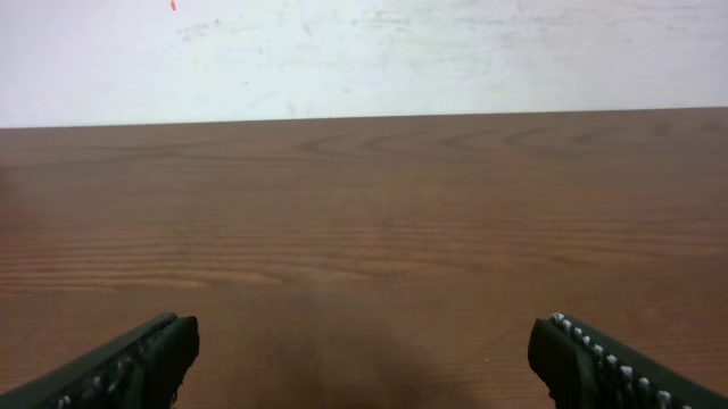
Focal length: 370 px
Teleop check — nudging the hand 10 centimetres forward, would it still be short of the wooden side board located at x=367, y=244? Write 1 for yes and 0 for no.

1

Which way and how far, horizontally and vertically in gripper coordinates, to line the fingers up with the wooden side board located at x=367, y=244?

right: 0.2 centimetres / down: 11.5 centimetres

